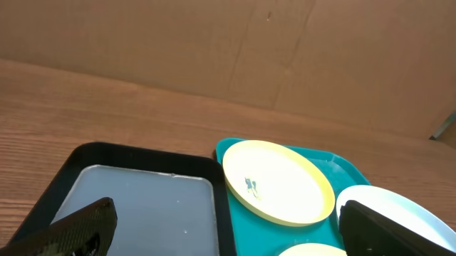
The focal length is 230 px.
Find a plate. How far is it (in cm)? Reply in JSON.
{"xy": [279, 185], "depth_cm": 38.1}
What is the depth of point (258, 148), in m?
0.437
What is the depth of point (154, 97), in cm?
53.6
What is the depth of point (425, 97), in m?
0.752
